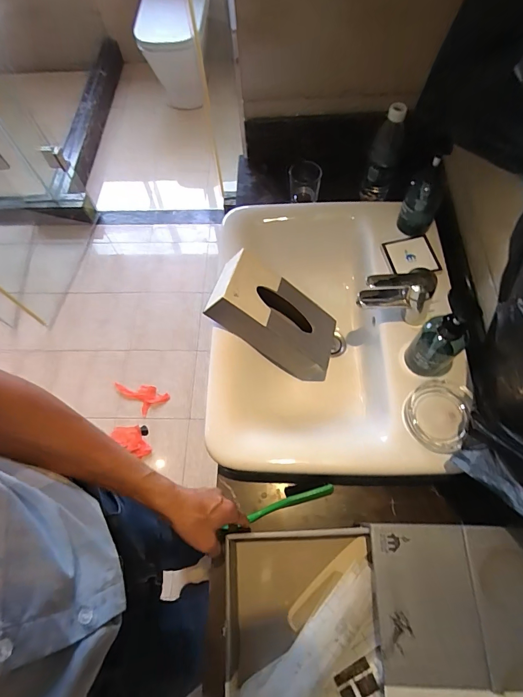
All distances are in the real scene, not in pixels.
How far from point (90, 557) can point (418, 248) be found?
699mm

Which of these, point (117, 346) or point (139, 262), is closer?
point (117, 346)

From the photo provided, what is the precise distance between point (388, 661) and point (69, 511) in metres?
0.404

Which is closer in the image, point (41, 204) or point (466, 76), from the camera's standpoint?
point (466, 76)

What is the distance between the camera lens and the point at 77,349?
1.586 meters

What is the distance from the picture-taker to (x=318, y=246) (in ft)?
2.607

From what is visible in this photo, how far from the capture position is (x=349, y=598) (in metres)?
0.486

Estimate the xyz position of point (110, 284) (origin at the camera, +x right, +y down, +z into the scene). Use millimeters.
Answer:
(-697, -295, 1666)

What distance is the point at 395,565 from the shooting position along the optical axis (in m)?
0.470

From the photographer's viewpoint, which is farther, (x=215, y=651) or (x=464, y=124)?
(x=464, y=124)

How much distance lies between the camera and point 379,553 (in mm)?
478

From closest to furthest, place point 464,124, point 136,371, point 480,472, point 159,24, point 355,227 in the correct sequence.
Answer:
point 480,472, point 464,124, point 355,227, point 136,371, point 159,24

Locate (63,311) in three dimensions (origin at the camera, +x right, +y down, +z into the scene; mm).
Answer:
(-901, -168, 1646)

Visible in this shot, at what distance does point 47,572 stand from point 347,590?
383mm

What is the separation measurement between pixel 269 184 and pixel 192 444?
38.09 inches

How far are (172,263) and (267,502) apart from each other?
1397 millimetres

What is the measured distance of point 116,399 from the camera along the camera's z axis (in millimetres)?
1465

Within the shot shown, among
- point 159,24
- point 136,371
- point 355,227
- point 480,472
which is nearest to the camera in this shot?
point 480,472

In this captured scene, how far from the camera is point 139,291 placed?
1662 mm

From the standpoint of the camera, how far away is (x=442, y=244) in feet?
2.383

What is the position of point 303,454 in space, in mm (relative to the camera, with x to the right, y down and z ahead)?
(68, 169, 577)

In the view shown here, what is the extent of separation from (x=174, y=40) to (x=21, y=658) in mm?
2305

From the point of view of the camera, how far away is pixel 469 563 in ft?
1.543
